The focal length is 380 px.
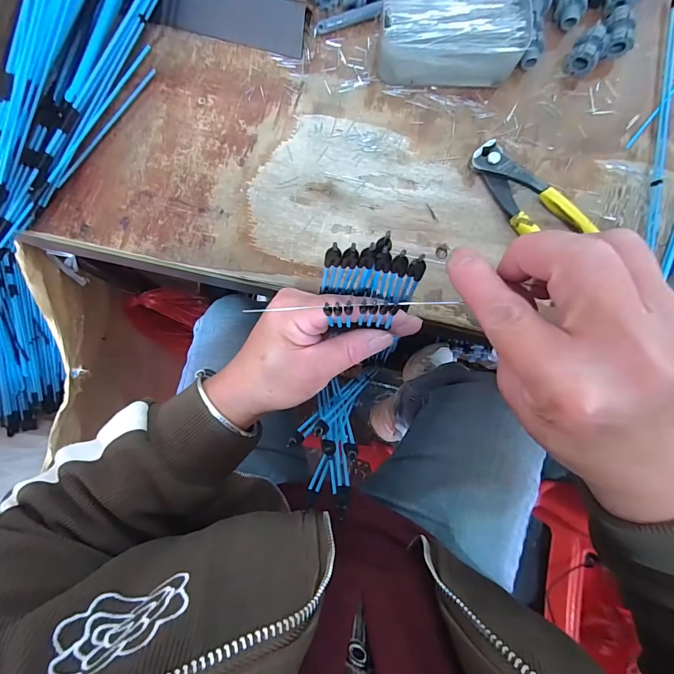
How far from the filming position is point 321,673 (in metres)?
0.145

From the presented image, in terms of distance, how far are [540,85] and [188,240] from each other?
0.338 m

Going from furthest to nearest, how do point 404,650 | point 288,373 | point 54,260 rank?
point 54,260
point 288,373
point 404,650

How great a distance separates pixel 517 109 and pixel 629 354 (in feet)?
0.985

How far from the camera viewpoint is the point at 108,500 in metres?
0.225

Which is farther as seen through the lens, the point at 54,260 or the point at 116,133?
the point at 54,260

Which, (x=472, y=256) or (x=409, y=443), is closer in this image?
(x=472, y=256)

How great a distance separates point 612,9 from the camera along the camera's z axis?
1.159 ft

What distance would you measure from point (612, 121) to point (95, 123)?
0.445 metres

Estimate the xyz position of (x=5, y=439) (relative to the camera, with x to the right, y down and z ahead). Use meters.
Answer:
(-0.547, 0.168, 0.592)

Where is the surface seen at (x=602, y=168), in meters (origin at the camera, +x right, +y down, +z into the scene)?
(0.225, -0.144, 0.341)

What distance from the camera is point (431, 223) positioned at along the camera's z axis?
32.5 cm

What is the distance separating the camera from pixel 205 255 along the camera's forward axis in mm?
308

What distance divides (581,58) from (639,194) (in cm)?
12.7

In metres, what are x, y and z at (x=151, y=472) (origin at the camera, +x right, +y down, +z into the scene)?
(-0.117, 0.084, 0.231)

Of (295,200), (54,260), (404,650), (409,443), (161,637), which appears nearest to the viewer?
(161,637)

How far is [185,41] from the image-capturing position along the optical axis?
0.337m

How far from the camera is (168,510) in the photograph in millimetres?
243

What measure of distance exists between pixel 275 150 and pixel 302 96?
0.186 feet

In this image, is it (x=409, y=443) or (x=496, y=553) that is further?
(x=409, y=443)

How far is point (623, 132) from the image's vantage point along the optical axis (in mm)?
347

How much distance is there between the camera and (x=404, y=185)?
1.079 feet

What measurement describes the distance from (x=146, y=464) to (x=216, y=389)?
63mm
